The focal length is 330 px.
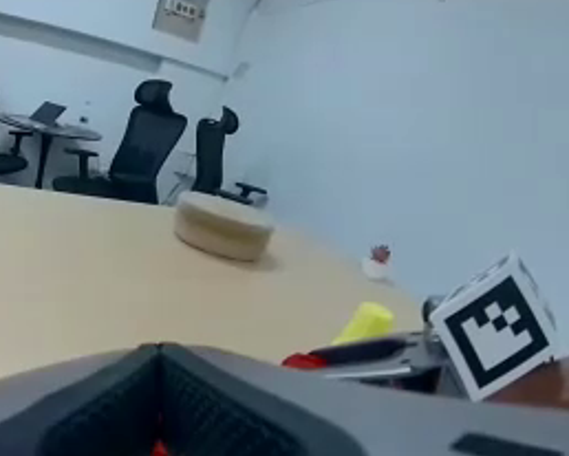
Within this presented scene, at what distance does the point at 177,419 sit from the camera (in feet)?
0.291

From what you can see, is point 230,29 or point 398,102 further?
point 230,29

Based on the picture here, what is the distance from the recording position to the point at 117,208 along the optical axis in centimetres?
71.1

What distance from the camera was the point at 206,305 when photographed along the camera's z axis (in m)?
0.485

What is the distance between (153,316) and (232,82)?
9.604ft

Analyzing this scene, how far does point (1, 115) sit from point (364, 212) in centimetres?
252.2

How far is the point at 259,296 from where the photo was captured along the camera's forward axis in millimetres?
578

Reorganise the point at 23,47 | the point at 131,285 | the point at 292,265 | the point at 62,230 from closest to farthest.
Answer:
1. the point at 131,285
2. the point at 62,230
3. the point at 292,265
4. the point at 23,47

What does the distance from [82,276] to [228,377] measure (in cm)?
41.7

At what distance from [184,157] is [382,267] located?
96.13 inches

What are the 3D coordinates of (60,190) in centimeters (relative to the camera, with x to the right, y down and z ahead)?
(-120.3, -18.6, 152.6)

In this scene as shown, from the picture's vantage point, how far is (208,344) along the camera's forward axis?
1.315 feet

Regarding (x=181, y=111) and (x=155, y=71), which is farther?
(x=181, y=111)

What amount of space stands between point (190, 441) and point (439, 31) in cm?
212.7

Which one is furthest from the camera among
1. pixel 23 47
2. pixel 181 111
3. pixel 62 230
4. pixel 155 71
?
pixel 181 111

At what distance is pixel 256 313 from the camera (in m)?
0.520

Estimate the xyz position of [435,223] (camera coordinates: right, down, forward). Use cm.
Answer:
(75.9, -1.1, 175.3)

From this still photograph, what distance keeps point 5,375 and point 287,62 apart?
8.815ft

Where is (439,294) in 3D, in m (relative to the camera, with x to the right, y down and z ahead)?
(0.770, 0.326, 1.717)

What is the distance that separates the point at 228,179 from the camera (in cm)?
294.3

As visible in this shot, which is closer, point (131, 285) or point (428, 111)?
point (131, 285)

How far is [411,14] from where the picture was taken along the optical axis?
177.9 centimetres

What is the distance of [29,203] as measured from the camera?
1.752ft
